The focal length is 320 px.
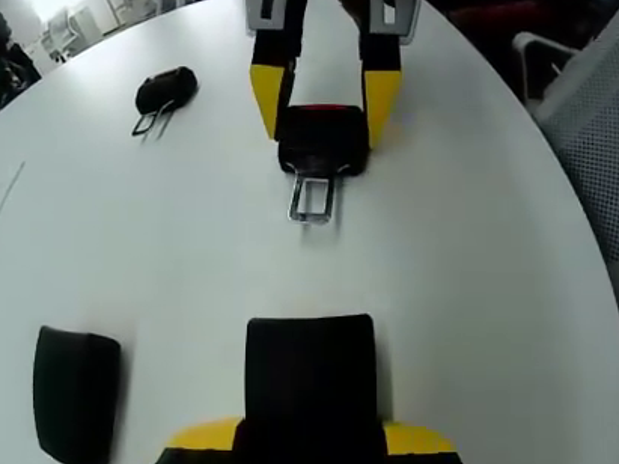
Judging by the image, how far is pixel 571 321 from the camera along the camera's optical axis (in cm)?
12.3

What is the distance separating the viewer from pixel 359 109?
0.594 ft

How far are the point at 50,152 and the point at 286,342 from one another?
1.183 ft

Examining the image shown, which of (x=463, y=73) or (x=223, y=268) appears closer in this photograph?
(x=223, y=268)

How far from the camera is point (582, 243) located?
0.14m

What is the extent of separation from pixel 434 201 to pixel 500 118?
113 millimetres

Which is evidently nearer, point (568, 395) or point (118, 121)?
point (568, 395)

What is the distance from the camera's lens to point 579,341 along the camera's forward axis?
116 mm

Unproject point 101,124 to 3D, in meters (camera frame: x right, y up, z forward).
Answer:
(-0.217, 0.121, 0.271)

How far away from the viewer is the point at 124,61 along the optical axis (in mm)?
372

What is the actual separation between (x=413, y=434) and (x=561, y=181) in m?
0.20

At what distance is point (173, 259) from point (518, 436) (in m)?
0.20

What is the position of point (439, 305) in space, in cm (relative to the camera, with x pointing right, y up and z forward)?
(6.1, -3.3, 13.9)

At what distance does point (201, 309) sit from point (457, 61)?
0.31 metres

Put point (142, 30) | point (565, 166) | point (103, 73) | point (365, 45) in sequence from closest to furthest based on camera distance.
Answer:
point (365, 45), point (565, 166), point (103, 73), point (142, 30)

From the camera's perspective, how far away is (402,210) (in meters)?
0.17

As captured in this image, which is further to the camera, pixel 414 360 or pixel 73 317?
pixel 73 317

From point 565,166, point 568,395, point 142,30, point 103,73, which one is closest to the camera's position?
point 568,395

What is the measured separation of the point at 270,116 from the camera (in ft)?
0.59

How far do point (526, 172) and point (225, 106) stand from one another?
0.757 feet

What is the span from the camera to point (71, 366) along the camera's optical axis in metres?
0.11

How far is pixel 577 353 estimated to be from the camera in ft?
0.37

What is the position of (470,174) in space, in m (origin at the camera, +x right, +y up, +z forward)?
(0.099, 0.038, 0.178)
